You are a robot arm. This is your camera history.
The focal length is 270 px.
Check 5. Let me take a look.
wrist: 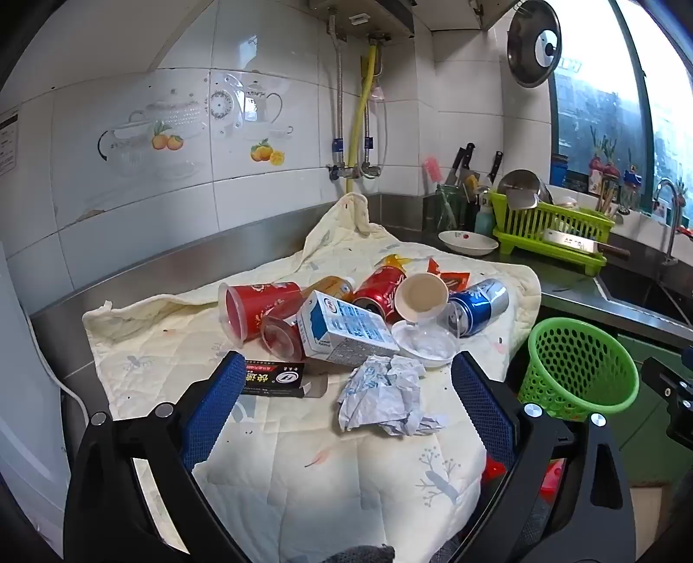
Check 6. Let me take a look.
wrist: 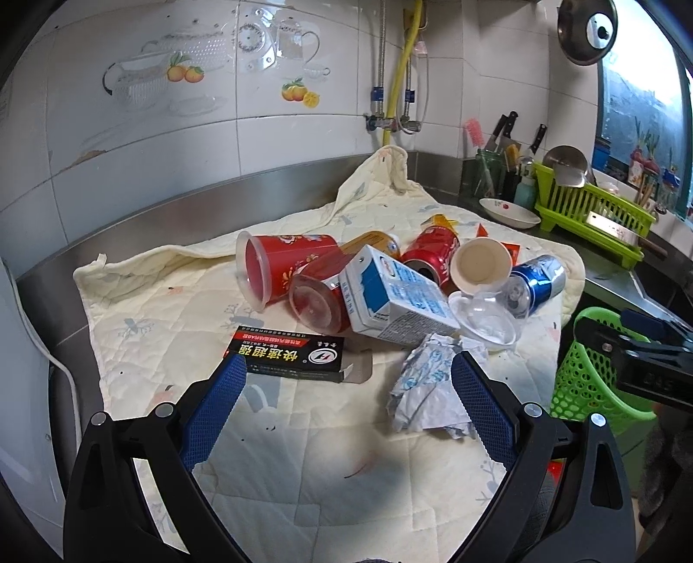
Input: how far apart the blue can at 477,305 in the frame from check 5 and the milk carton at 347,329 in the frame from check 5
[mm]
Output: Straight line: 193 mm.
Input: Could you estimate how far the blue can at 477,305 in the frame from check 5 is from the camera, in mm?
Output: I'd estimate 341 mm.
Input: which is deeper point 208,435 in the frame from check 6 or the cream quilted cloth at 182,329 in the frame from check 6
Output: the cream quilted cloth at 182,329 in the frame from check 6
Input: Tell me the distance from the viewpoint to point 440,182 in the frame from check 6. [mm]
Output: Its depth is about 823 mm.
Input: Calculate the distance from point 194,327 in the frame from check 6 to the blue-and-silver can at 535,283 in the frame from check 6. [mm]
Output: I'd say 404 mm.
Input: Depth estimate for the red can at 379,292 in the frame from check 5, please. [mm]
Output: 370 mm or so.
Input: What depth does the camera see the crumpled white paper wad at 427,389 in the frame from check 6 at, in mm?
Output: I'd estimate 165 mm.
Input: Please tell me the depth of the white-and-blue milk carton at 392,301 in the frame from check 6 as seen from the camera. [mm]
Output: Estimated at 185 mm.
